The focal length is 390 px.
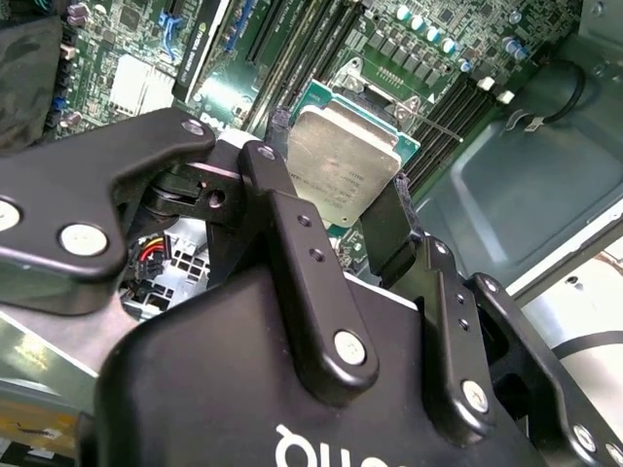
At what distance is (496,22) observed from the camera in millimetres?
265

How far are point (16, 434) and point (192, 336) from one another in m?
2.35

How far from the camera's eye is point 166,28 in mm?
259

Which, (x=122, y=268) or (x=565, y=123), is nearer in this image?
(x=122, y=268)

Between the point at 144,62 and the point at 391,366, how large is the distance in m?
0.29

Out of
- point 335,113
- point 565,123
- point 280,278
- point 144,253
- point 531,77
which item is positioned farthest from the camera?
point 144,253

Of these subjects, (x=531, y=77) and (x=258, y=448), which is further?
(x=531, y=77)

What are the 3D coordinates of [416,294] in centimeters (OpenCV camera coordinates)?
(3.0, 1.8, 11.0)

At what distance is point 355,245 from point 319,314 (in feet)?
1.07

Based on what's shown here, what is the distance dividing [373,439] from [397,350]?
0.02m

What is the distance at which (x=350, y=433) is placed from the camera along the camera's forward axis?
2.44 inches

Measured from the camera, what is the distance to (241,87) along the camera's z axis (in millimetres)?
297

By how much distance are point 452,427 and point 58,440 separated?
233.8 centimetres

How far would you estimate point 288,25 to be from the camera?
0.27 metres

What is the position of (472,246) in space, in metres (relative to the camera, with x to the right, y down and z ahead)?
(0.116, 0.010, 0.273)

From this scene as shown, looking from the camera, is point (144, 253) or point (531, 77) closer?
point (531, 77)

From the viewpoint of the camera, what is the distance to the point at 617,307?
394 mm

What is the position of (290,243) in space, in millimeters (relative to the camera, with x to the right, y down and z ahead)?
(-4, 2, 81)

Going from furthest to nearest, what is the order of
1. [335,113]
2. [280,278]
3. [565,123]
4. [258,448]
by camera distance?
[565,123], [335,113], [280,278], [258,448]

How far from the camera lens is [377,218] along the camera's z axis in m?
0.15

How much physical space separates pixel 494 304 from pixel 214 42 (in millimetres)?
193

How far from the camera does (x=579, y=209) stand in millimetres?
202

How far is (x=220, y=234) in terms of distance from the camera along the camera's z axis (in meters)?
0.11
